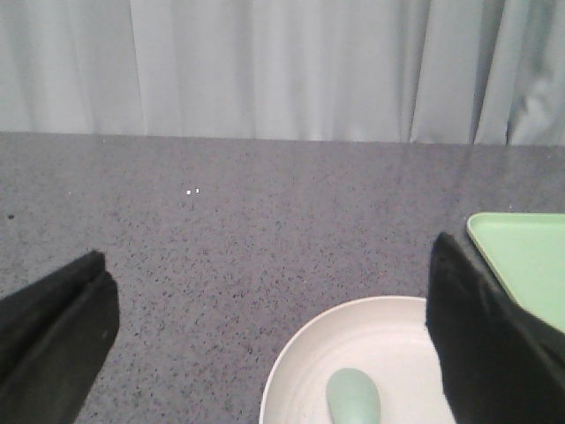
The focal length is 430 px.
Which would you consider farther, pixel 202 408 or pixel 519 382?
pixel 202 408

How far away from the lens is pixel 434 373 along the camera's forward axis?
0.33 meters

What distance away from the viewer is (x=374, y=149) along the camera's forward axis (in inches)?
28.02

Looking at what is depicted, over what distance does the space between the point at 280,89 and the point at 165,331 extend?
449 millimetres

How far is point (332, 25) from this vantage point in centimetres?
64.9

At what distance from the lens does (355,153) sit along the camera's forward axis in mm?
699

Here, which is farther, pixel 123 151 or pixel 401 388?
pixel 123 151

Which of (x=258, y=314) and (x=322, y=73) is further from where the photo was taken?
(x=322, y=73)

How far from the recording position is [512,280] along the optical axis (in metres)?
0.43

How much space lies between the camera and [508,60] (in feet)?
2.20

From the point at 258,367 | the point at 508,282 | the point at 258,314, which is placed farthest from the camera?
the point at 508,282

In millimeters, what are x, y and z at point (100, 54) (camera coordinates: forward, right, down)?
(664, -279, -210)

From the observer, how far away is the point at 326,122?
2.391ft

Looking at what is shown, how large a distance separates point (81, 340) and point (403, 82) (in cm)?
68.3

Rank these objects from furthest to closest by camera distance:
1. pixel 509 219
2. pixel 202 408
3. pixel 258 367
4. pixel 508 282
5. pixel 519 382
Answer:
pixel 509 219, pixel 508 282, pixel 258 367, pixel 202 408, pixel 519 382

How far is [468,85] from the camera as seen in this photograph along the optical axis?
0.69 metres

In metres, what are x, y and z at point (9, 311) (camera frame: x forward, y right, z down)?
(0.071, -0.045, 0.019)

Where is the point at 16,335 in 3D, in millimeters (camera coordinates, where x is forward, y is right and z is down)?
(68, -42, 22)

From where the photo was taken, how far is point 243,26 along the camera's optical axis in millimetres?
650

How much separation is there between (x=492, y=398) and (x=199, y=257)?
0.39m

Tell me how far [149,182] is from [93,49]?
0.785ft

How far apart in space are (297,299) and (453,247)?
317 mm

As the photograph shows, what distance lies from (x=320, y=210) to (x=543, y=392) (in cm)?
47.2
